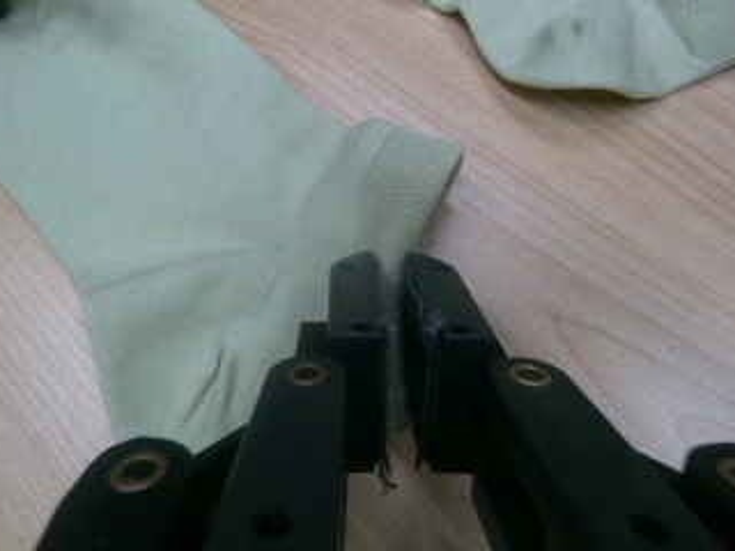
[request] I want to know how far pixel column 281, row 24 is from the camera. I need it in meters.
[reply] 0.151 meters
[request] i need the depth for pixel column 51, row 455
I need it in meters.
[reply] 0.104 meters
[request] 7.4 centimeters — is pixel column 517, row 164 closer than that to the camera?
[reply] no
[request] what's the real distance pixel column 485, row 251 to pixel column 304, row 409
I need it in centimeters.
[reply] 7.2 centimeters
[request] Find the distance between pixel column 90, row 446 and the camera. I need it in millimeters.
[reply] 102 millimeters
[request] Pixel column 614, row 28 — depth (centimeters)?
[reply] 14.2 centimeters
